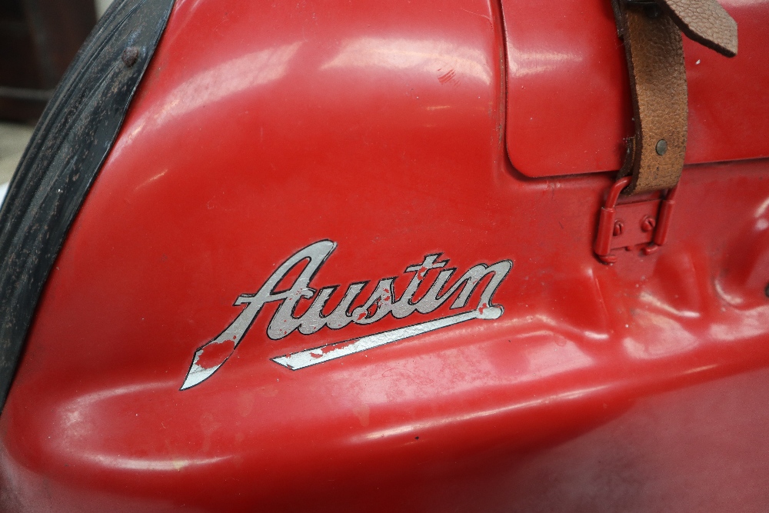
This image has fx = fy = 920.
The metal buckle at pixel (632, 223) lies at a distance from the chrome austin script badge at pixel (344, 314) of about 0.129 meters.
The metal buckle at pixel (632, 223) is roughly 0.033 meters across.
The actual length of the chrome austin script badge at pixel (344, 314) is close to 0.125 meters.
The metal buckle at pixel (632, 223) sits 0.388 meters from the camera.
